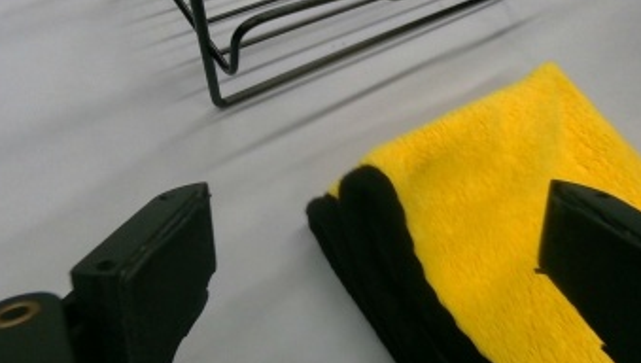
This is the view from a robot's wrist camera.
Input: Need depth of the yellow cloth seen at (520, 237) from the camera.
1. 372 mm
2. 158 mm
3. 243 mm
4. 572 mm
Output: 2
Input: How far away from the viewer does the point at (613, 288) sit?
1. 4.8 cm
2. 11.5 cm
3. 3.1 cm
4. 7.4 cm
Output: 4
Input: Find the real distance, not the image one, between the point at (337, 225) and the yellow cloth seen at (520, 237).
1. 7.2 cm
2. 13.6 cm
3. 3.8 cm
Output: 1
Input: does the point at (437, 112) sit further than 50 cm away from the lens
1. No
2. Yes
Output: 1
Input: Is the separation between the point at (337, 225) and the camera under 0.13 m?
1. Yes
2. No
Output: 2
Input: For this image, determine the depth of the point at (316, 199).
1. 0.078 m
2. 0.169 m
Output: 2
